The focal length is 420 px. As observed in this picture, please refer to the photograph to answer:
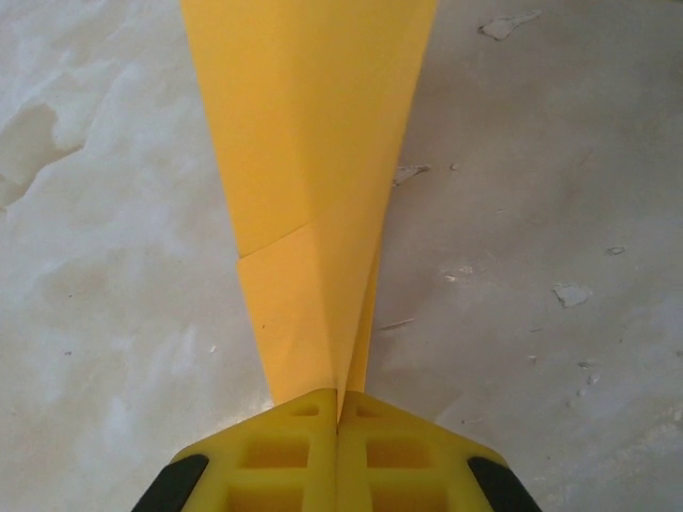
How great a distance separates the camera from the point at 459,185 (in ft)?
0.38

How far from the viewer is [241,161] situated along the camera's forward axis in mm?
124

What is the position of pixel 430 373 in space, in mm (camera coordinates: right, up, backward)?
(25, -30, -111)

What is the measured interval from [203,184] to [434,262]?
73mm

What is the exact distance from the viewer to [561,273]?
0.11 meters

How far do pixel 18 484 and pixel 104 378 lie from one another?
0.04m

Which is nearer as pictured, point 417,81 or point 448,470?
point 448,470

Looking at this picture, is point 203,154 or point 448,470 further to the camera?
point 203,154

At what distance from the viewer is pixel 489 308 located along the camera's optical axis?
0.362 feet

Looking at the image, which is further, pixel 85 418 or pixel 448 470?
pixel 85 418

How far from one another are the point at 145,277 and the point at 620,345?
0.13 m

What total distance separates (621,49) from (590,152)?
0.03 meters

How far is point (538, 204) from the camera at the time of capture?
11.2 cm

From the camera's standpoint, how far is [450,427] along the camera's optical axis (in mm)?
108

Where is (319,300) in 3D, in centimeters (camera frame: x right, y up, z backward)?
(-0.4, -1.1, -11.1)

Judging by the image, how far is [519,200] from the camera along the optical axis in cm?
11.3

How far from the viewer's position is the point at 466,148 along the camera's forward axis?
117 mm

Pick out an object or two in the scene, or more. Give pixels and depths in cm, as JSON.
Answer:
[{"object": "paper plane", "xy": [311, 149], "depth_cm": 11.8}, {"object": "counter", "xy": [555, 160], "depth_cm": 11.3}]
